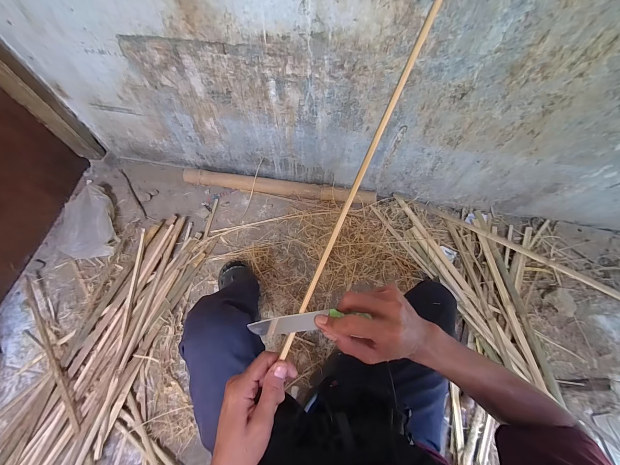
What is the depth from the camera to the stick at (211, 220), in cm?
113.4
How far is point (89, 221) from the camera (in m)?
1.043
